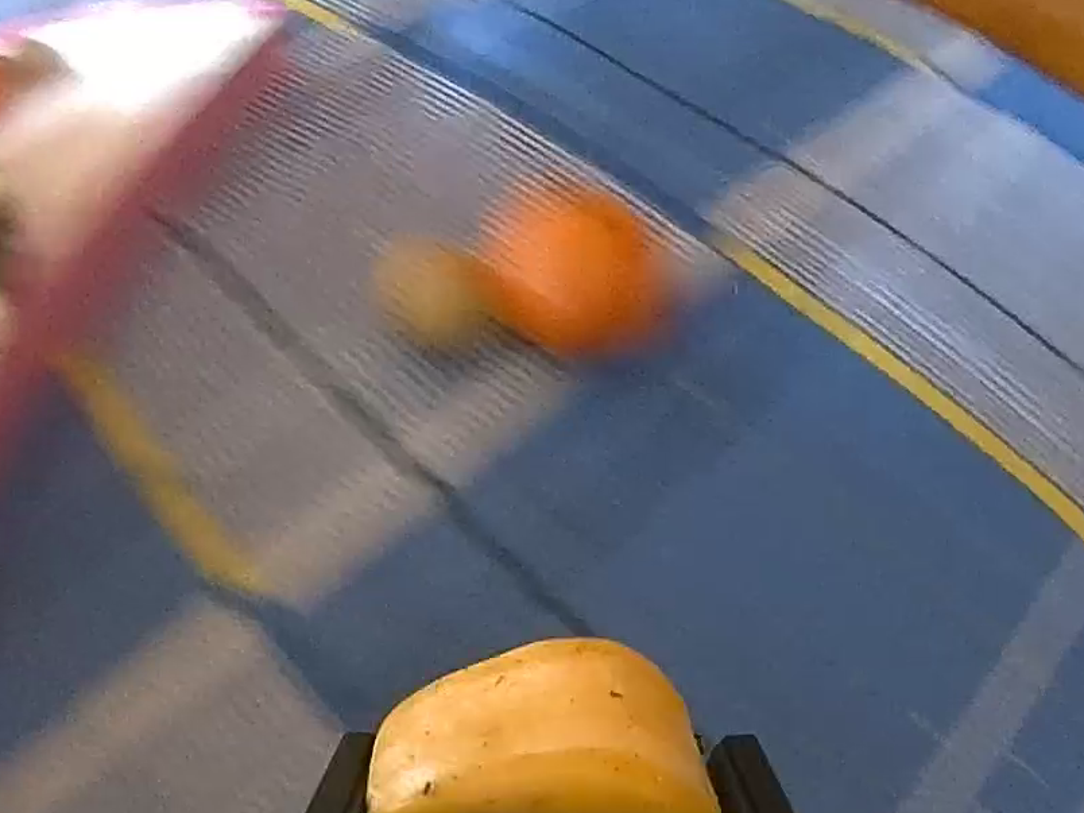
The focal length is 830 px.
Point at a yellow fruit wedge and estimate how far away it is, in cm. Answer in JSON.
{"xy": [546, 761], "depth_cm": 9.3}
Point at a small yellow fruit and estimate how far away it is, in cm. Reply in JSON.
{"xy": [426, 286], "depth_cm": 18.5}
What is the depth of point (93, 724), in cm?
15.5
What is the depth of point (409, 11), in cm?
27.6
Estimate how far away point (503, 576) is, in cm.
17.4
